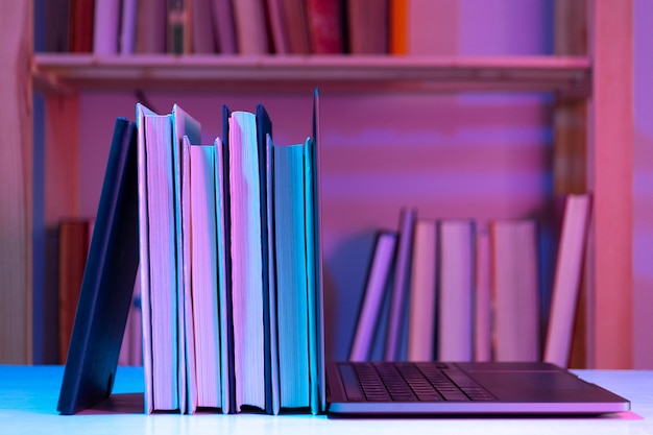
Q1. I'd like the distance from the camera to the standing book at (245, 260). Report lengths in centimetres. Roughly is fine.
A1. Maybe 85 cm.

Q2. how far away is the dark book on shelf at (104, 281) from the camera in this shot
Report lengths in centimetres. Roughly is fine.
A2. It's about 85 cm away.

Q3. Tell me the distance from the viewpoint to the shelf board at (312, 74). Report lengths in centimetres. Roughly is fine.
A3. Roughly 144 cm.

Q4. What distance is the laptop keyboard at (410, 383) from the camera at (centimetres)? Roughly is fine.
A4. It's about 92 cm away.

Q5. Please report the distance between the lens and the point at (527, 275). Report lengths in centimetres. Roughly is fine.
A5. Around 149 cm.

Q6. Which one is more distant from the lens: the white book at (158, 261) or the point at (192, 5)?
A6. the point at (192, 5)

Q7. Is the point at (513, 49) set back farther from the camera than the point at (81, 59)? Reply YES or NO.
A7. YES

